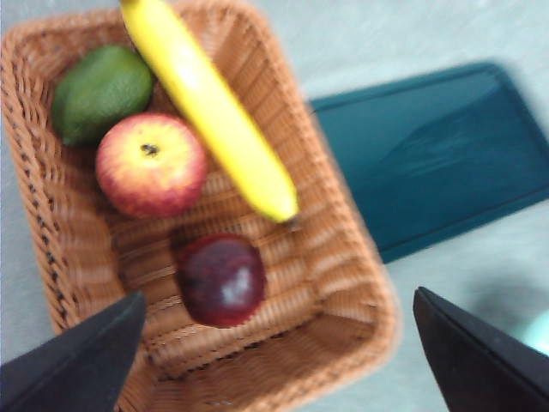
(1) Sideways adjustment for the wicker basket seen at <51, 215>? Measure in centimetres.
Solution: 13.8 cm to the left
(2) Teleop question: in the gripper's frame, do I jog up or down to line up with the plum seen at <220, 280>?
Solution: down
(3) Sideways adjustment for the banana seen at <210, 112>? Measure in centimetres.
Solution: 5.2 cm to the left
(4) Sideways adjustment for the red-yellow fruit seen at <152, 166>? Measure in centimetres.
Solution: 8.0 cm to the left
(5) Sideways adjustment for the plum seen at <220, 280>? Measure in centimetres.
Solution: 3.7 cm to the left
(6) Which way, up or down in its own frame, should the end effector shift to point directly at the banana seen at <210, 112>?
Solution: up
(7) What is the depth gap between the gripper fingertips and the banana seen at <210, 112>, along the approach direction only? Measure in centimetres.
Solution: 18.4 cm
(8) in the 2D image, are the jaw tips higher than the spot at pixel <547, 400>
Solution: yes
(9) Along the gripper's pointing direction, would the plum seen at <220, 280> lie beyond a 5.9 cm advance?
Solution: yes
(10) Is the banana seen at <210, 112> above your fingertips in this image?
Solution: yes
